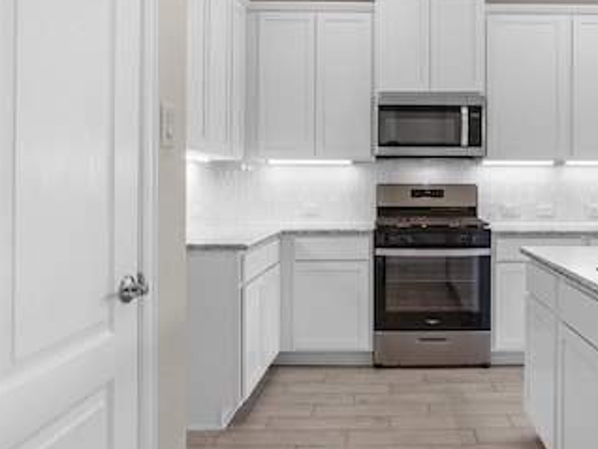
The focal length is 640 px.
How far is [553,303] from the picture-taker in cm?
230

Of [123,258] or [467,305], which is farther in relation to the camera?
[467,305]

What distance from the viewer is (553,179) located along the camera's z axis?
447 cm

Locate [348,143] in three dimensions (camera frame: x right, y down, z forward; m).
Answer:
(0.35, -0.56, 4.33)

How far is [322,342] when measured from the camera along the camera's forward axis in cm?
409

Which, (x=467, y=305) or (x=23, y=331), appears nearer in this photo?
(x=23, y=331)

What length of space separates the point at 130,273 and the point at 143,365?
0.24 meters

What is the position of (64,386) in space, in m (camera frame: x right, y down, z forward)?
(-0.44, 0.31, 1.32)

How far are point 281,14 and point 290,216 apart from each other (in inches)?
56.3

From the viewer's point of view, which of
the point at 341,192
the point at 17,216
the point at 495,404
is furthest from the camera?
the point at 341,192

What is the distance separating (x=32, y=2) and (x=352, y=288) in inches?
122

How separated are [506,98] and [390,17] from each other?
3.15 ft

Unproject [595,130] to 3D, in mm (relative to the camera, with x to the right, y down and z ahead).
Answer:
(2036, -648, 4102)

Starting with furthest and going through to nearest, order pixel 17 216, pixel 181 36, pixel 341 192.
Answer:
pixel 341 192 → pixel 181 36 → pixel 17 216

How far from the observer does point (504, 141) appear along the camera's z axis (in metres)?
4.21

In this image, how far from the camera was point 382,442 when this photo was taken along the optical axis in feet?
9.43

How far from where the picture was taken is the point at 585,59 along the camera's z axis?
13.3 ft

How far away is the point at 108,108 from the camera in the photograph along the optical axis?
1467 mm

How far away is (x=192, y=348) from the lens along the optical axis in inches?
123

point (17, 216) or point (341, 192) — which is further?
point (341, 192)

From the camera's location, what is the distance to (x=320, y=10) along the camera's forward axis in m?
4.29

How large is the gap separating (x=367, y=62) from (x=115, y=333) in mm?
3168

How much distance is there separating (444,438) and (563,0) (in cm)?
326
